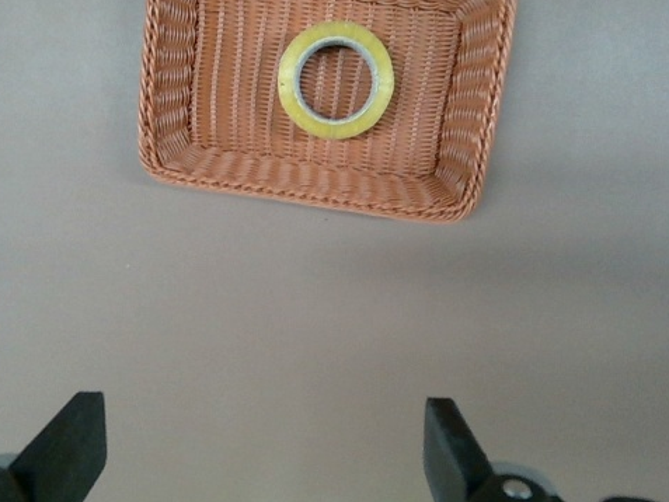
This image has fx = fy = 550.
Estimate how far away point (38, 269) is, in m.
0.639
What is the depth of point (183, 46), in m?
0.565
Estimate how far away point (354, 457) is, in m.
0.669
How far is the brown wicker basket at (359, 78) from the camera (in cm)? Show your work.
Physical size ≈ 34.3 cm
Endpoints: (145, 48), (498, 98)
Size in pixels = √((498 − 145)² + (98 − 48)²) = 357 px
Distance from the camera = focal length × physical size / size in pixels = 550 × 34.3 / 357 = 52.8 cm
